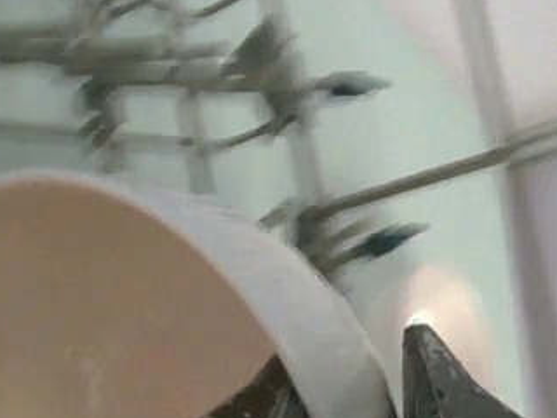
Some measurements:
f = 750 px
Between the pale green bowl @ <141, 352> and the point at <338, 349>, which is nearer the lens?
The point at <338, 349>.

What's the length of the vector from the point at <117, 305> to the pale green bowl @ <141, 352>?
12 millimetres.

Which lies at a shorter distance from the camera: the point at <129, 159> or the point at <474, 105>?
The point at <129, 159>.

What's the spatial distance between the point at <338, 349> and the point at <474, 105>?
681 millimetres.

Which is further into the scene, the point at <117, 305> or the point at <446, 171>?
The point at <446, 171>.

